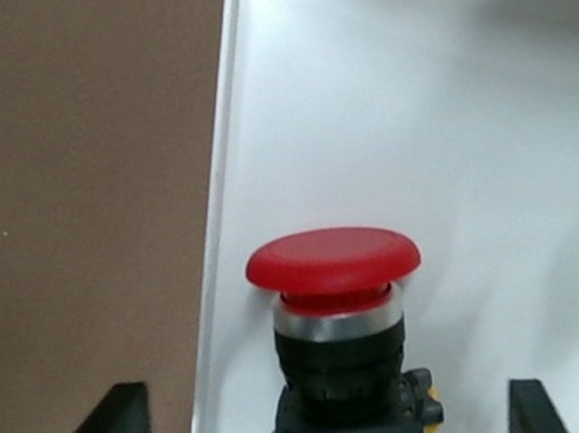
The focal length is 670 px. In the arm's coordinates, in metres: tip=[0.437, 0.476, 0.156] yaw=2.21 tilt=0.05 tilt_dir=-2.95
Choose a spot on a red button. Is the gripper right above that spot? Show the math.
Red button: at (336, 332)
Going straight down, the gripper lands at: (328, 397)
Gap right in the image ≈ 0.003 m
Gap up in the image ≈ 0.025 m
Image right, in the arm's axes = (cos(yaw), sin(yaw)) = (cos(2.21), sin(2.21)) = (-0.597, 0.803)
Image up, in the arm's axes = (-sin(yaw), cos(yaw)) = (-0.803, -0.597)
Move = gap right · image right + gap up · image up = 0.003 · (-0.597, 0.803) + 0.025 · (-0.803, -0.597) = (-0.022, -0.013) m
Target = tip + move = (0.437, 0.476) + (-0.022, -0.013) = (0.415, 0.463) m
Length of the move = √((-0.022)² + (-0.013)²) = 0.026 m
Lined up (within 0.02 m)? 0.026 ≥ 0.02, so no
